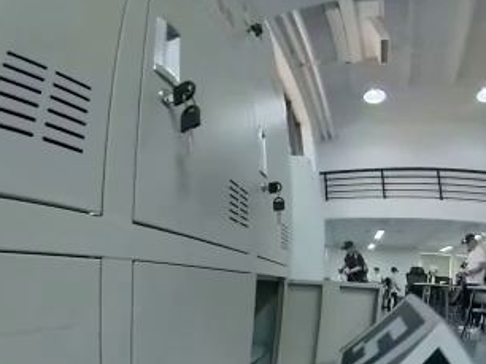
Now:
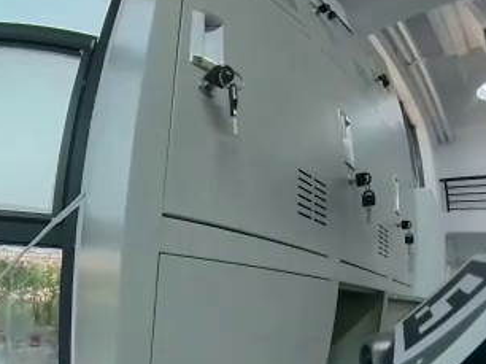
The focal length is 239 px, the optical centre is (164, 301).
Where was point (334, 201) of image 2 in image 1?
[117, 117]
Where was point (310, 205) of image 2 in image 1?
[34, 114]
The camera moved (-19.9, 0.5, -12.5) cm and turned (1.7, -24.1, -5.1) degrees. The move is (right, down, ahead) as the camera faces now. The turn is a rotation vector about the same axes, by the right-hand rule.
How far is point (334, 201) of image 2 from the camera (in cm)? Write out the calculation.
In image 1: (117, 117)
Lens distortion: too large to triangulate
Depth: about 28.9 cm
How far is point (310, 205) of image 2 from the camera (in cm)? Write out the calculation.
In image 1: (34, 114)
Lens distortion: too large to triangulate
Depth: about 26.5 cm
